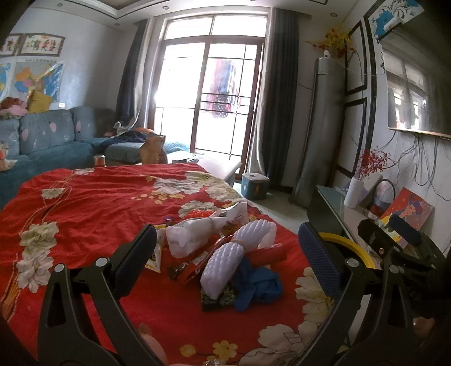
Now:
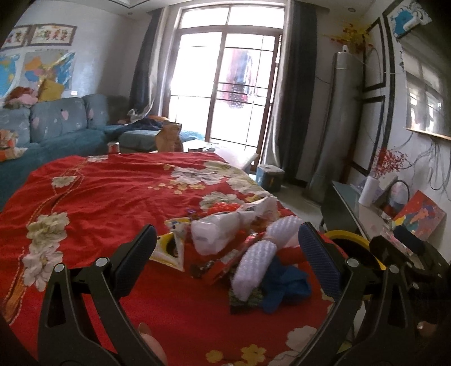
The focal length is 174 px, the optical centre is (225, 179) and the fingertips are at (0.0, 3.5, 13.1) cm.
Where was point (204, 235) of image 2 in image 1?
[176, 239]
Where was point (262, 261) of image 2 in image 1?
[226, 261]
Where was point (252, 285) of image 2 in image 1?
[217, 282]
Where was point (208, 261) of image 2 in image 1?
[182, 263]
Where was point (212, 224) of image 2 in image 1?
[183, 228]
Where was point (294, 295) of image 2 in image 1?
[264, 294]
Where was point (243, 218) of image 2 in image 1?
[215, 223]
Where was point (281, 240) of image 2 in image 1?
[249, 242]
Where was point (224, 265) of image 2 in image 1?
[196, 266]
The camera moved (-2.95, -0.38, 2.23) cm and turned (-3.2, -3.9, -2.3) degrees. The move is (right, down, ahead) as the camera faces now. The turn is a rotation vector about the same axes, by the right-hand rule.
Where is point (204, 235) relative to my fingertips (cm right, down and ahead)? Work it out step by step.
Same point in image 1: (176, 239)
Lens distortion: too large to triangulate
Depth by eye ≈ 22.1 cm
Right of the camera ≈ -2.7 cm
Down from the camera ≈ 7.4 cm
Offset = (right, down, depth) − fingertips = (-2.7, 7.4, 22.1) − (0.0, 3.5, 13.1) = (-2.7, 3.9, 9.0) cm
Would the fingertips close on that exact spot? no
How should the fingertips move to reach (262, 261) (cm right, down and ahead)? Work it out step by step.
Same point in image 1: (226, 261)
Lens distortion: too large to triangulate
Depth by eye ≈ 17.9 cm
Right of the camera ≈ 4.2 cm
Down from the camera ≈ 9.4 cm
Offset = (right, down, depth) − fingertips = (4.2, 9.4, 17.9) − (0.0, 3.5, 13.1) = (4.2, 5.9, 4.8) cm
Would the fingertips close on that exact spot? no
